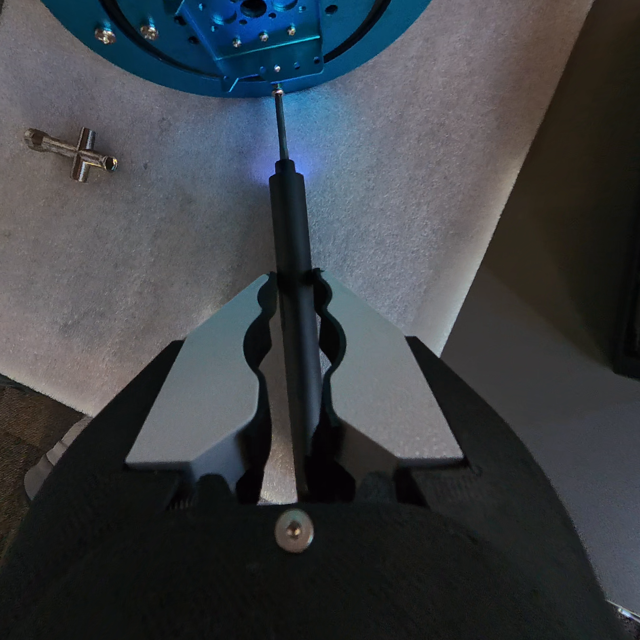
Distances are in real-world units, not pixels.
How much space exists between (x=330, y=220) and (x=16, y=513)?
4.552 ft

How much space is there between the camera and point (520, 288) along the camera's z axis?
15.9cm

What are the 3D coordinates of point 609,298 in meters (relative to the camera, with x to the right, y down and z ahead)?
(0.131, -0.011, 0.157)

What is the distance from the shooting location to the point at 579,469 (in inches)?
6.49

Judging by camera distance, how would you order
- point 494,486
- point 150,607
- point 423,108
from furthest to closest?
point 423,108 → point 494,486 → point 150,607

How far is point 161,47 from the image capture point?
0.354 feet

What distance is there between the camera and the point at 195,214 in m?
0.16

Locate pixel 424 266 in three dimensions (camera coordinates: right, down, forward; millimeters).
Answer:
(49, -27, 158)

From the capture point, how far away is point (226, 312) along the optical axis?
0.343 ft

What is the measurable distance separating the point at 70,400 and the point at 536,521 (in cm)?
20.8

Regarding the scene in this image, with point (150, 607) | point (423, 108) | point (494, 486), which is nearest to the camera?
point (150, 607)

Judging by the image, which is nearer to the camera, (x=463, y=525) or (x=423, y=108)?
(x=463, y=525)

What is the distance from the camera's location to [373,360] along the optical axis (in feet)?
0.29

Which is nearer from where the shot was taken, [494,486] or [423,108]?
[494,486]

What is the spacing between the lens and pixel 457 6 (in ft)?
0.48

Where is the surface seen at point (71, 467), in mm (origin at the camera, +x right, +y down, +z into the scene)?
(-48, 28, 61)

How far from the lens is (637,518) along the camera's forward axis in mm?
165

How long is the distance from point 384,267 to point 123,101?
0.520 feet

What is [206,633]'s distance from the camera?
4.2 cm

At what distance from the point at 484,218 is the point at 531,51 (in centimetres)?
7.5

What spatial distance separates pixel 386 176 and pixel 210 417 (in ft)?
0.44

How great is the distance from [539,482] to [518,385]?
112mm
